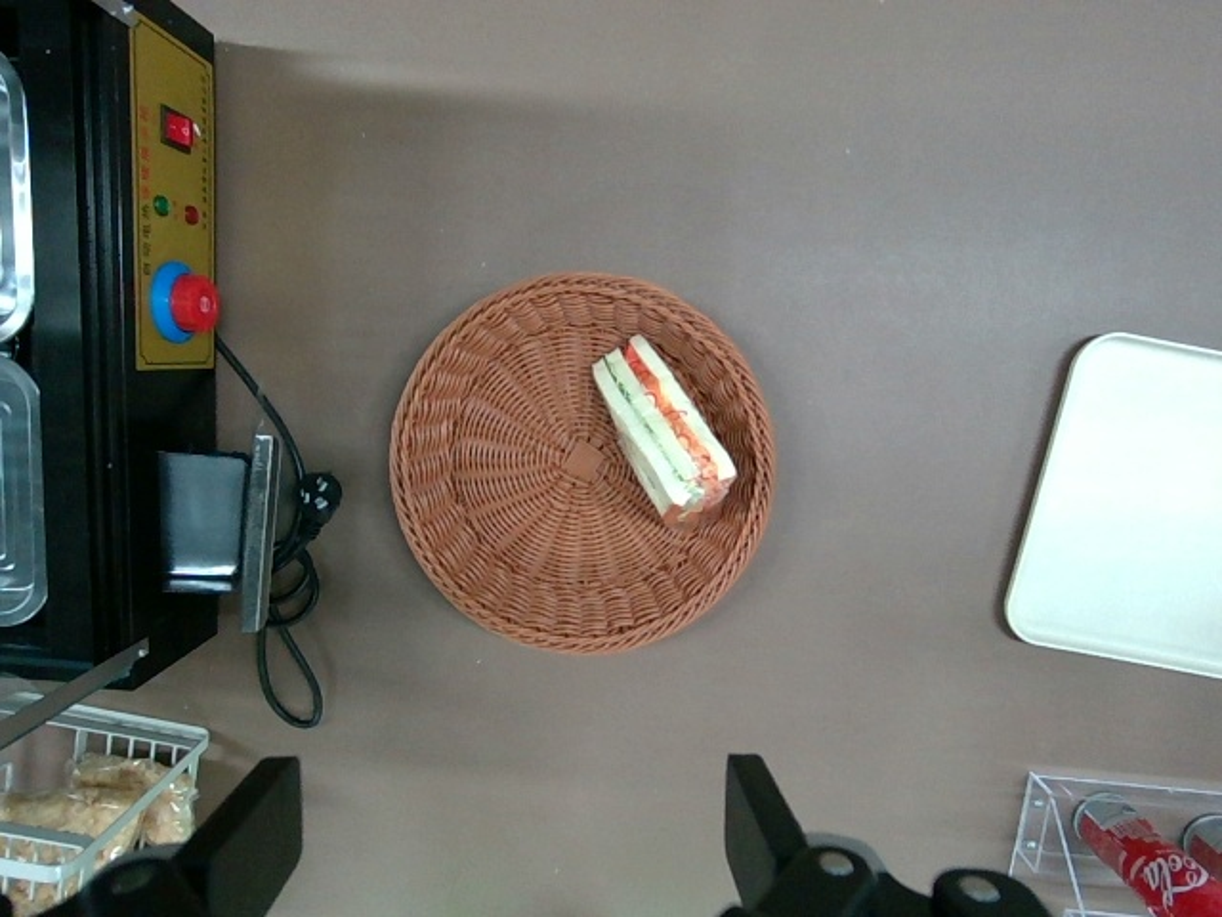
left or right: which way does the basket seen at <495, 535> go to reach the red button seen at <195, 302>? Left
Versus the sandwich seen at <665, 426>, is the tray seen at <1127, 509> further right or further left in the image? Right
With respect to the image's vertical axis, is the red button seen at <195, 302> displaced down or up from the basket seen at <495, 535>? Up
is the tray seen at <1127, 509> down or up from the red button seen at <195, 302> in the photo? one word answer Down
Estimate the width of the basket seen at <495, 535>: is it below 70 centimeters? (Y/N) Y
